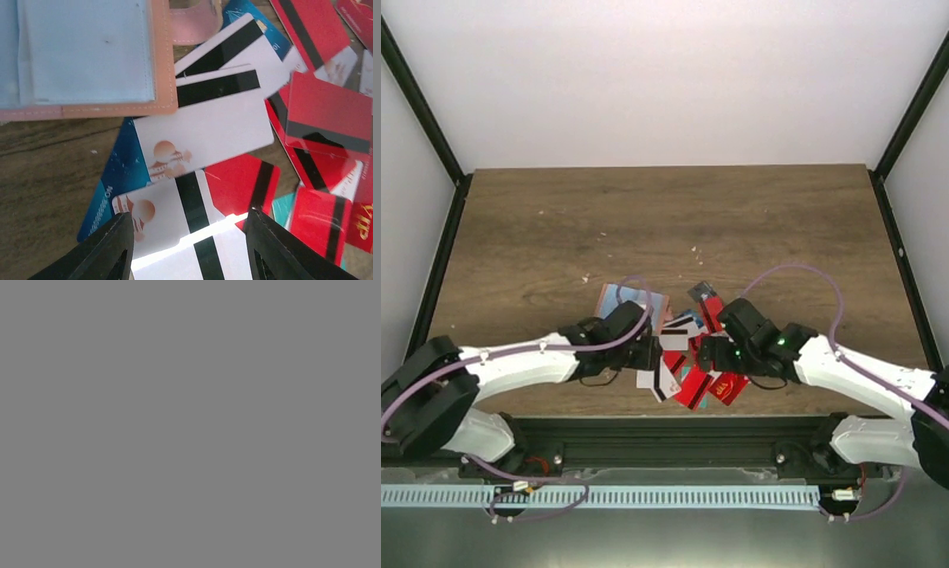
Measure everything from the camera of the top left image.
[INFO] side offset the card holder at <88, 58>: Left 5.0 centimetres.
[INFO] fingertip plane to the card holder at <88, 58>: 4.7 centimetres.
